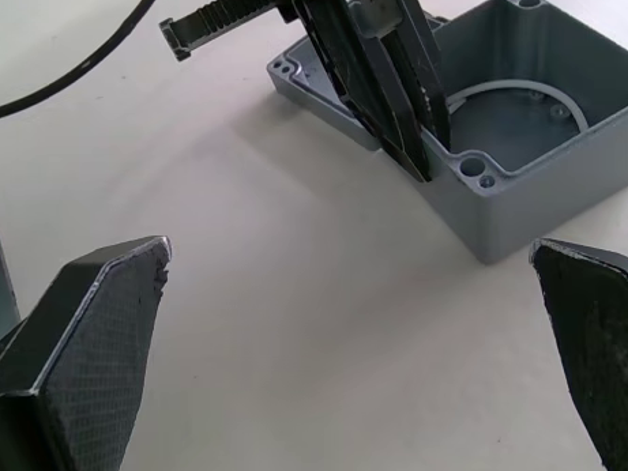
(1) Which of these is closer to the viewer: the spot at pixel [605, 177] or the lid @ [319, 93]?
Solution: the spot at pixel [605, 177]
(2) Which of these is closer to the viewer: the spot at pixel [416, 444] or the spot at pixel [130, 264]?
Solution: the spot at pixel [130, 264]
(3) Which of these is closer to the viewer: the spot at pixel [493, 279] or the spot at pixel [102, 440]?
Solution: the spot at pixel [102, 440]
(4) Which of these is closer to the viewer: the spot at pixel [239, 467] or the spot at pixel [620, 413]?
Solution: the spot at pixel [620, 413]
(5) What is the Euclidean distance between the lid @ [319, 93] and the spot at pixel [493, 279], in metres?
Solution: 0.121 metres
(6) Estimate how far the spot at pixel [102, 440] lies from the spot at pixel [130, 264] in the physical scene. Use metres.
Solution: 0.026 metres
